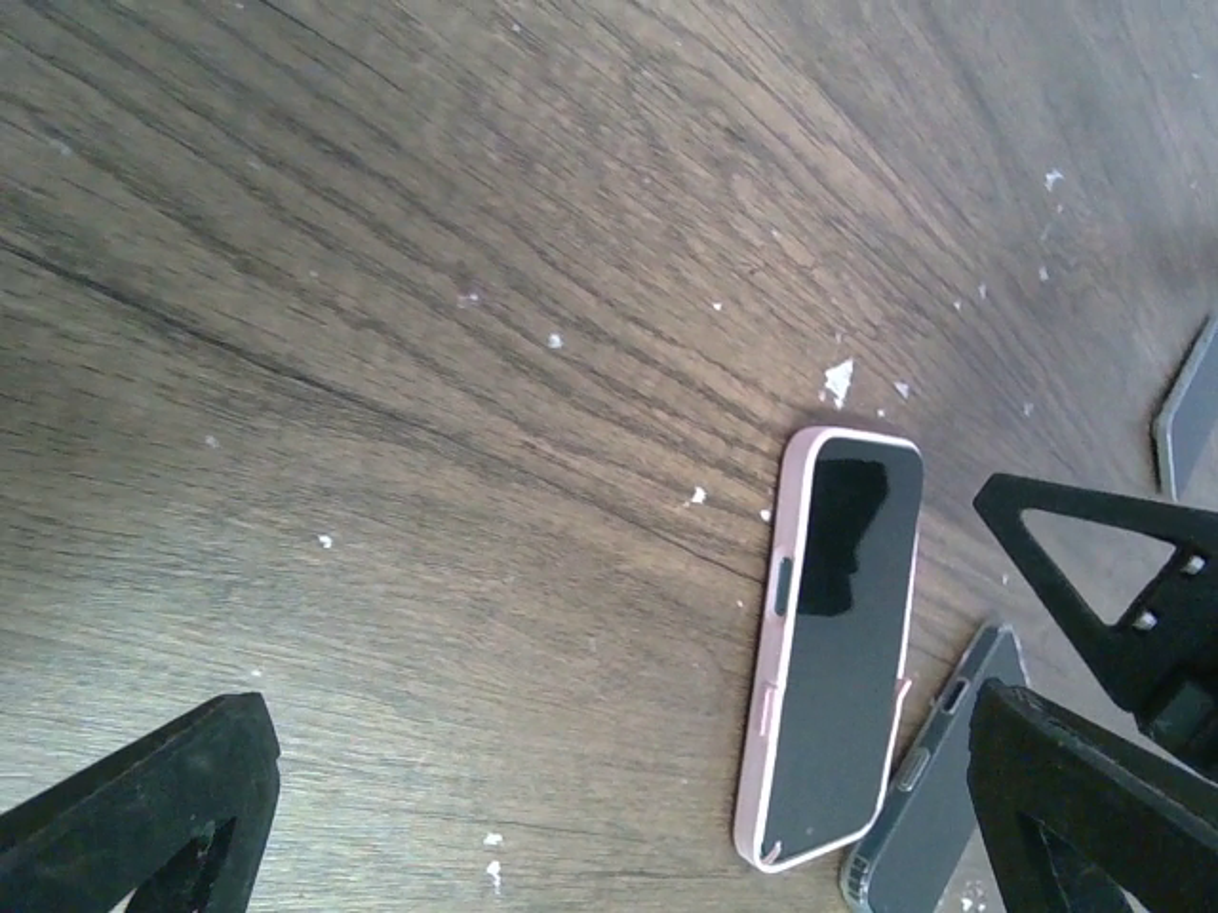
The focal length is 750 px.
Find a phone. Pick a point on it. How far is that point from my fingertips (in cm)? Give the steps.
Where the fingertips would meet: pixel (621, 734), depth: about 9.5 cm
Phone: pixel (840, 590), depth: about 25.7 cm
Forward = object depth - fingertip depth = 25.7 - 9.5 = 16.2 cm
Right of the fingertips: about 7.7 cm
Down from the fingertips: about 0.9 cm
Straight-line distance = sqrt(forward^2 + right^2 + down^2) = sqrt(16.2^2 + 7.7^2 + 0.9^2) = 18.0 cm
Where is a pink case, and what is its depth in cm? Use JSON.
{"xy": [805, 446], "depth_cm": 24.5}
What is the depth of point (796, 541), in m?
0.240
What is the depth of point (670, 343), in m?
0.213
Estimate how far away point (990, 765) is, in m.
0.089
